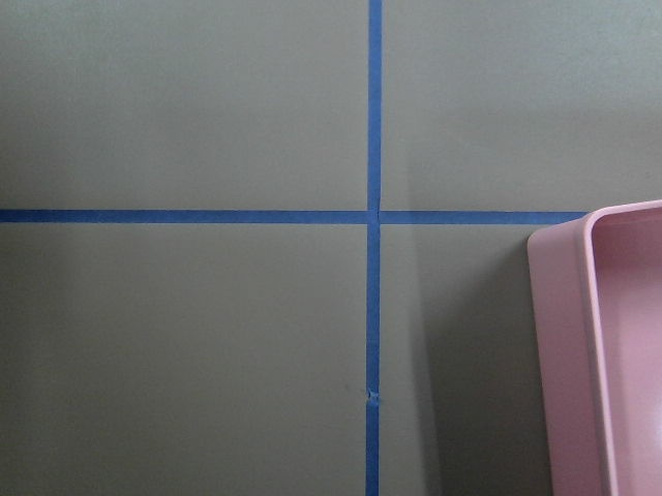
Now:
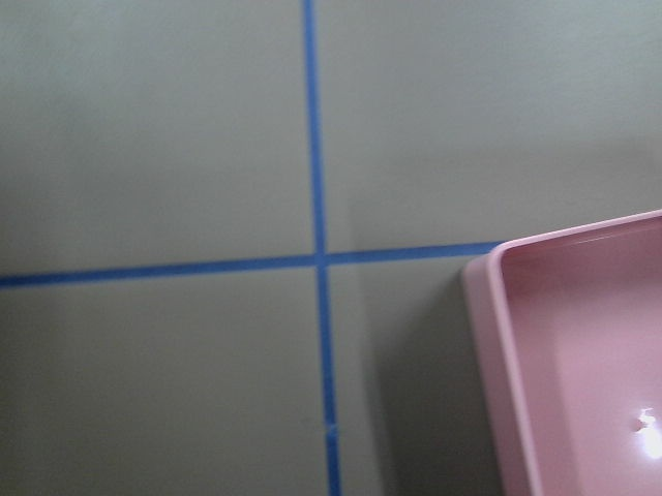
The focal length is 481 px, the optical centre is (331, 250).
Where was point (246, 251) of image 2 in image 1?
[294, 202]
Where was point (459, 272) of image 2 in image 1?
[525, 241]
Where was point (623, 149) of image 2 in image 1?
out of view
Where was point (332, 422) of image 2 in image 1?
[375, 390]
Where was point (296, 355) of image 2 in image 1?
[340, 318]
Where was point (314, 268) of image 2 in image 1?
[366, 225]
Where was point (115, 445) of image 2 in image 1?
[142, 399]
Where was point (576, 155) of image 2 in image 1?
out of view
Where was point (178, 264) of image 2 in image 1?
[219, 211]
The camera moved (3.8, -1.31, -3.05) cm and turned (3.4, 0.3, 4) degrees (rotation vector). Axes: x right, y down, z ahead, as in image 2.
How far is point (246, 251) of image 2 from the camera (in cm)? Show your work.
Match in image 1: (294, 202)
Lens distortion: small
Corrected for the turn = (294, 202) rotated by (-3.4, -0.3, -4) degrees = (289, 233)
Disparity in x = 289 - 246 = 43 px
Pixels from centre = 289 - 331 = -42 px
Depth = (focal length * move right - pixels from centre * move ahead) / disparity = (481 * 3.8 - (-42) * (-3.05)) / 43 = (1827.8 - 128.1) / 43 = 1699.7 / 43 = 39.5 cm
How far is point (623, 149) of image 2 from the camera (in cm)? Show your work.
Match in image 1: out of view, so can't triangulate
Depth by eye ~ 40.1 cm
